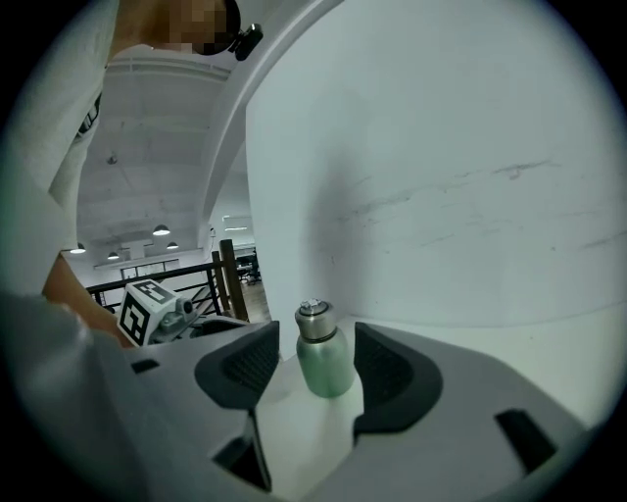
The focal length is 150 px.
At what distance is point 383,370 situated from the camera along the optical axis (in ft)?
0.203

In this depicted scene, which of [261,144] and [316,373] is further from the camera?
[261,144]

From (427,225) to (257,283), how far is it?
5566mm

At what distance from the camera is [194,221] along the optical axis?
13.617ft

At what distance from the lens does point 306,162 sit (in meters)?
0.456

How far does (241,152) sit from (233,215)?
6.612 ft

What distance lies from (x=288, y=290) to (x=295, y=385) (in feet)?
1.489

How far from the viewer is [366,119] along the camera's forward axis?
0.289 metres

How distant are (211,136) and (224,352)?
3.038m

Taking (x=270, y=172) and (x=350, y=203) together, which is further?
(x=270, y=172)

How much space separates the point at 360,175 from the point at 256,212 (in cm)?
62.7

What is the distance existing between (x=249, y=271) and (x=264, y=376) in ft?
17.747

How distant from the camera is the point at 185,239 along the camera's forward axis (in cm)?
436.6

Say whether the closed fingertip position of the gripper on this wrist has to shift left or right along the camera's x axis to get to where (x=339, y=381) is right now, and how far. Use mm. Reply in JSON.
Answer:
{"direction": "right", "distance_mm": 39}

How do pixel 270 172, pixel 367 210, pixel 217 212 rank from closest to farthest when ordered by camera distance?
pixel 367 210, pixel 270 172, pixel 217 212

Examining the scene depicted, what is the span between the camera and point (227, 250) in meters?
1.769

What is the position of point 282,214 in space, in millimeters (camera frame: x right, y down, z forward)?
(-140, -153, 593)

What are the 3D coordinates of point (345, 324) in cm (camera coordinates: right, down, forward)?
(7.9, 19.8, 37.4)

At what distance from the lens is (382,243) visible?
0.325m

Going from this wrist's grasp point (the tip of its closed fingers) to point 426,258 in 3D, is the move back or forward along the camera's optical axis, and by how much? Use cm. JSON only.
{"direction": "forward", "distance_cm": 15.3}

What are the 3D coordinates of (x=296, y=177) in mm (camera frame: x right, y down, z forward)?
(-73, -267, 504)

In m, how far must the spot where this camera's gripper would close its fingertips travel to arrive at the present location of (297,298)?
0.520

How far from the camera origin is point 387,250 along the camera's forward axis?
319 mm

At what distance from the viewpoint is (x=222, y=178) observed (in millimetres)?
1800

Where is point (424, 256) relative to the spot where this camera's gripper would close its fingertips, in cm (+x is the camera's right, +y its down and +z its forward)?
(22.7, -4.2, 15.6)

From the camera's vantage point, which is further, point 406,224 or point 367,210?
point 367,210

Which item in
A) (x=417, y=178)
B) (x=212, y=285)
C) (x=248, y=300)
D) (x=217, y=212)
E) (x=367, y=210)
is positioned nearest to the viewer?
(x=417, y=178)
